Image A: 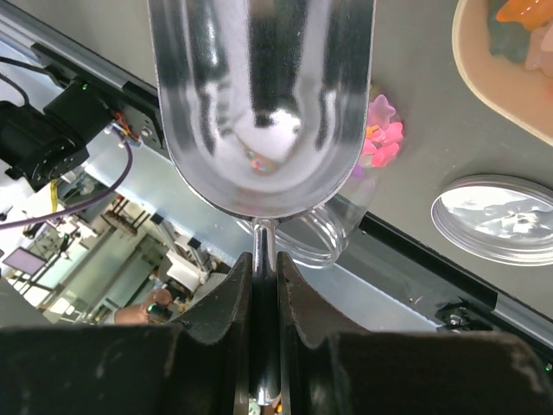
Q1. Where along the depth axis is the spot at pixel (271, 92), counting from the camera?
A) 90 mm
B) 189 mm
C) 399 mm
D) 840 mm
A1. A)

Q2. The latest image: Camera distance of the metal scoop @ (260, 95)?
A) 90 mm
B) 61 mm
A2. A)

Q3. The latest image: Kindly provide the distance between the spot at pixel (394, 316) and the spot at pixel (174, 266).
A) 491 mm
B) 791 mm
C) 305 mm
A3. B)

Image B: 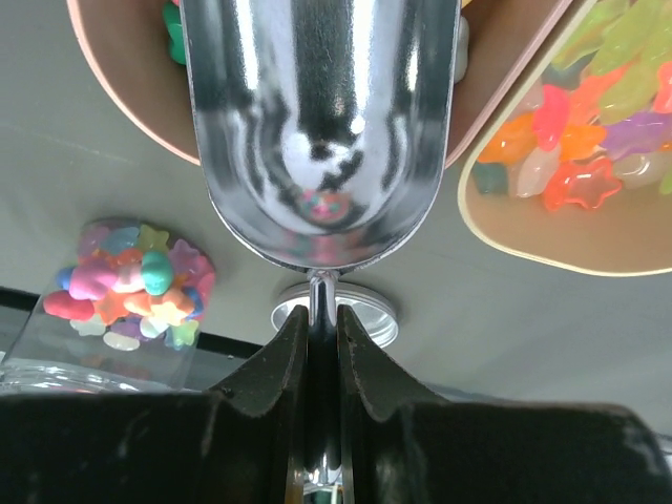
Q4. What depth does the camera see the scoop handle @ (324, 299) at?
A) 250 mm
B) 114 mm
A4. B)

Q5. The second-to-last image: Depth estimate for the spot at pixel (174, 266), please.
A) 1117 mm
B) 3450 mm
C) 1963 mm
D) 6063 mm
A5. A)

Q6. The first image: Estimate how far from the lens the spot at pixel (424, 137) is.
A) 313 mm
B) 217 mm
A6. B)

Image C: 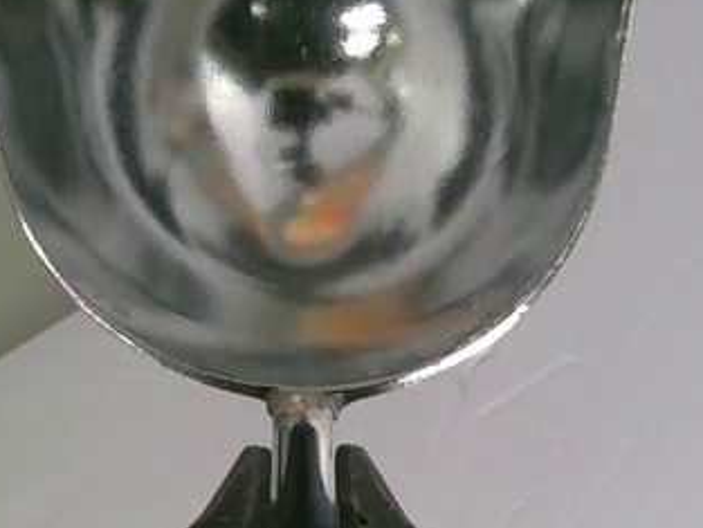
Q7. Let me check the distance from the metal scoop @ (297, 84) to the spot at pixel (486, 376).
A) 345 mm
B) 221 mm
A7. A)

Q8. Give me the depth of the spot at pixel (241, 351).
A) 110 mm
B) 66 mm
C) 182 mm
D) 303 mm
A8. A)

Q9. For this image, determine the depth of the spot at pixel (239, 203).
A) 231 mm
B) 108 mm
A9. B)

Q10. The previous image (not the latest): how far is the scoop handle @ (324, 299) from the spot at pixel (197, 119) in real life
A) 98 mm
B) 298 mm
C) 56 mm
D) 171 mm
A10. C)

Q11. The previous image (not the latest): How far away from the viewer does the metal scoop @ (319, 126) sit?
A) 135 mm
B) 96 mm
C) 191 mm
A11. B)

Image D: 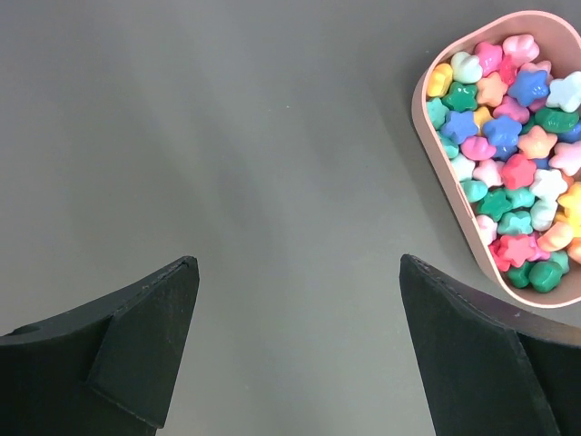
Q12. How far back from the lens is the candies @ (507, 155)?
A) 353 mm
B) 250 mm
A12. B)

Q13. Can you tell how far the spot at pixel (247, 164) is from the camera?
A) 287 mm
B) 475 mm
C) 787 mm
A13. A)

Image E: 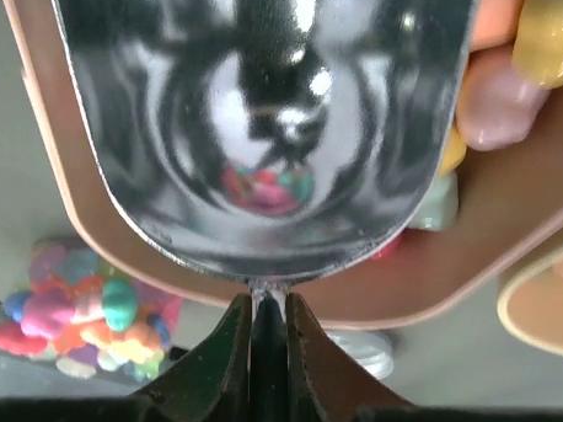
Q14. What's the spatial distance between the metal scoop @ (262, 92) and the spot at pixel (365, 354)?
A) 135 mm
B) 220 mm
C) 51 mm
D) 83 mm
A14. B)

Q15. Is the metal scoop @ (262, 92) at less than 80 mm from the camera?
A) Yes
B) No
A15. B)

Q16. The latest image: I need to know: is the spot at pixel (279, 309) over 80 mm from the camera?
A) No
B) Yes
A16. B)

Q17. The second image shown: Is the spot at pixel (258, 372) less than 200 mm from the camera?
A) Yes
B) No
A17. A)

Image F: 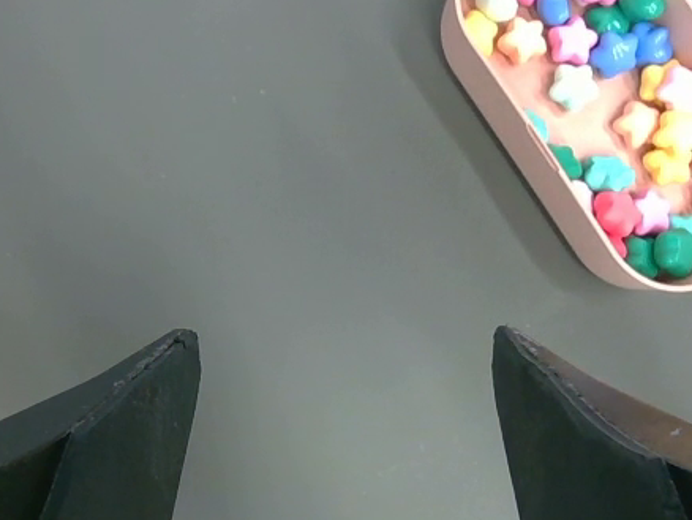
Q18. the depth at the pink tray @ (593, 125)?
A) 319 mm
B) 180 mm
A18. A)

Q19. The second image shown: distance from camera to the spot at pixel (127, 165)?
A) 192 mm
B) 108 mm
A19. A)

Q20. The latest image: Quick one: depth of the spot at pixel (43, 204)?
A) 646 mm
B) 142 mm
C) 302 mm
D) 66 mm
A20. C)

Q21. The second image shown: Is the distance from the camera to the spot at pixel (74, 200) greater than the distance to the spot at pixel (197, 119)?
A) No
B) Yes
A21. B)

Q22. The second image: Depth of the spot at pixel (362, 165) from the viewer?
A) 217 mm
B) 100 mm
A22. B)

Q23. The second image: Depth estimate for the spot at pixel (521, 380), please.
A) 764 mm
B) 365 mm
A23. B)

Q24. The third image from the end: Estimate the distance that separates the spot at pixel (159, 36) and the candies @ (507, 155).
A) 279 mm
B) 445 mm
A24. A)

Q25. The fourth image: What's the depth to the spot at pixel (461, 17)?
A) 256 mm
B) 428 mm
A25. A)

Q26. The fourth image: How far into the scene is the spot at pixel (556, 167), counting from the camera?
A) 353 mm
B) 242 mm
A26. B)

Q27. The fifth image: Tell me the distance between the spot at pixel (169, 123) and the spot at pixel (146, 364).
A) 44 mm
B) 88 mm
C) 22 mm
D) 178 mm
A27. D)

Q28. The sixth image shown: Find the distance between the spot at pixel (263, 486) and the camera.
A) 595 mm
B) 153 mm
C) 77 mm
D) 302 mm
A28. D)

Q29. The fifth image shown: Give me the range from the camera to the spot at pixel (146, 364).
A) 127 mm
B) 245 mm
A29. B)

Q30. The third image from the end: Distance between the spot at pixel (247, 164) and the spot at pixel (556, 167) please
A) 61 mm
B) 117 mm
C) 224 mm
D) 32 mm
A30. C)

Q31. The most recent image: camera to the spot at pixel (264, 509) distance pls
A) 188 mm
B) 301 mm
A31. B)

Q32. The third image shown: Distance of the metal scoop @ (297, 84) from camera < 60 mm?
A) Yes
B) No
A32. B)

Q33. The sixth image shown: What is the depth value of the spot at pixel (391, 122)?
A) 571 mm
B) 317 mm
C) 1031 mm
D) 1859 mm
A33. B)

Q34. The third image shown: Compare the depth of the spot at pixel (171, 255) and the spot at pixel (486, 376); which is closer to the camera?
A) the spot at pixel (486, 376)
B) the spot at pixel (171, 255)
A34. B)

